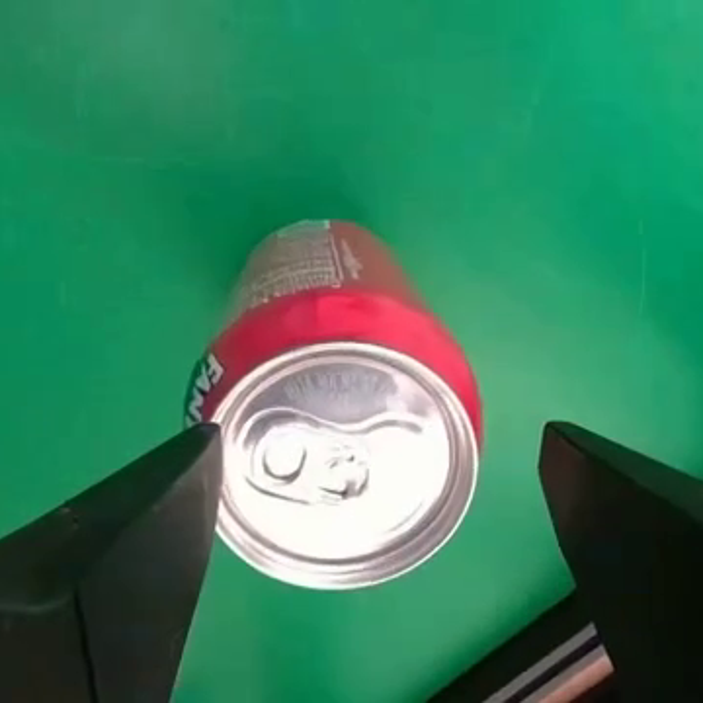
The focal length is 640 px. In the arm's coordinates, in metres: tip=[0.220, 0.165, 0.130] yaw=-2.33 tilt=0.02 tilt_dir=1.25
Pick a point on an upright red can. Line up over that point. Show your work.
Upright red can: pixel (340, 422)
Going straight down, the gripper lands at: (390, 417)
Offset right in the picture ≈ -0.010 m
Offset up in the picture ≈ -0.001 m
Picture right, in the arm's axes = (cos(yaw), sin(yaw)) = (cos(-2.33), sin(-2.33)) = (-0.688, -0.725)
Picture up, in the arm's axes = (-sin(yaw), cos(yaw)) = (0.725, -0.688)
Move = offset right × picture right + offset up × picture up = -0.010 × (-0.688, -0.725) + (-0.001) × (0.725, -0.688) = (0.006, 0.008) m
New position = tip + move = (0.220, 0.165) + (0.006, 0.008) = (0.226, 0.173) m
Length of the move = √(0.006² + 0.008²) = 0.010 m
Lined up already (within 0.02 m)? 0.010 < 0.02, so yes
